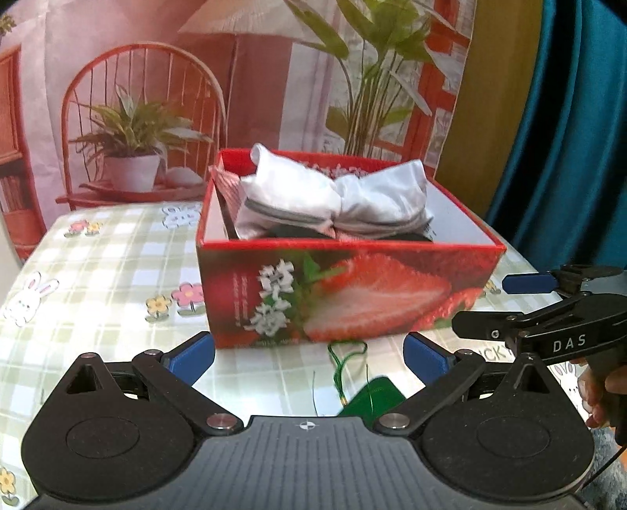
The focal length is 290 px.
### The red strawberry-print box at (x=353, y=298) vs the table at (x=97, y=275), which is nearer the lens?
red strawberry-print box

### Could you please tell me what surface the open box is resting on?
It is resting on a table covered with a pale checked cloth decorated with rabbits and flowers.

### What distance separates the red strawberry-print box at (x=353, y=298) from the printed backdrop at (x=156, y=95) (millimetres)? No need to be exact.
523

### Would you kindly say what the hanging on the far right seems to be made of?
It seems to be made of fabric hanging in folds.

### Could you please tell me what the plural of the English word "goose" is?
The plural of "goose" is "geese".

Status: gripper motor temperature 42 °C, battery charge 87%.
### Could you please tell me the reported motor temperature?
42 °C

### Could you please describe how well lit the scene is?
The scene is brightly lit, so the main objects are easy to see.

